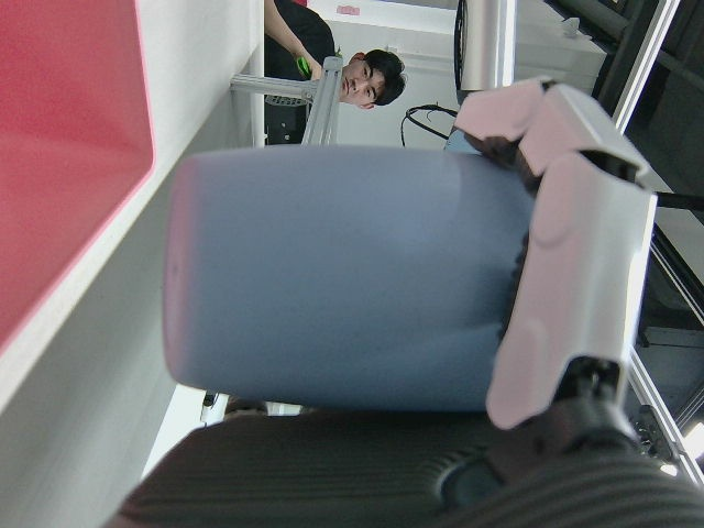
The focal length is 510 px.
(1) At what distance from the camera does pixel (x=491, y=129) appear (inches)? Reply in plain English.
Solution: Pixel (x=491, y=129) sits 4.1 inches from the camera.
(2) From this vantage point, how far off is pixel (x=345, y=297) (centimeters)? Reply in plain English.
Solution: The distance from the camera to pixel (x=345, y=297) is 9.6 centimeters.
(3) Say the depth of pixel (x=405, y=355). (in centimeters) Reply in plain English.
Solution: From the lens, pixel (x=405, y=355) is about 9.8 centimeters away.
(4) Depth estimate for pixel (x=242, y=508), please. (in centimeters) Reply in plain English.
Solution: Pixel (x=242, y=508) appears at a camera distance of 7.5 centimeters.
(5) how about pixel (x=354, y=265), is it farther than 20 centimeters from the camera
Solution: no
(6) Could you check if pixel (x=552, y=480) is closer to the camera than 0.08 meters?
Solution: yes
